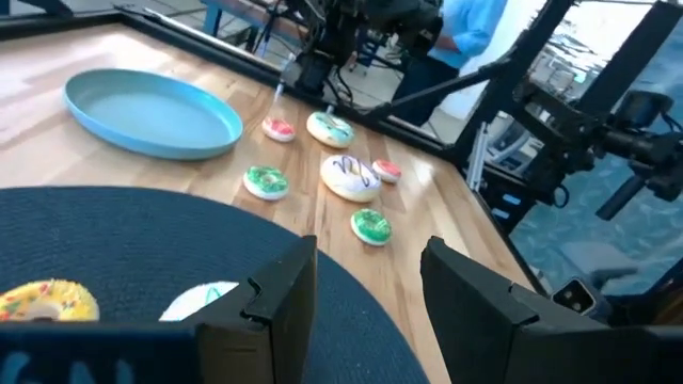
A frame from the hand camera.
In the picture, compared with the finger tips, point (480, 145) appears higher.
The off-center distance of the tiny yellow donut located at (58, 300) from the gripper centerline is 17 cm left.
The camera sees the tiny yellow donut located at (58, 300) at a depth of 19 cm.
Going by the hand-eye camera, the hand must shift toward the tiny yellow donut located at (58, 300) down.
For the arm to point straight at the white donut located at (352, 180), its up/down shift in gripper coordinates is 8 cm down.
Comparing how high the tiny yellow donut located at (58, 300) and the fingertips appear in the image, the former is lower.
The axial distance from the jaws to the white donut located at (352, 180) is 33 cm.
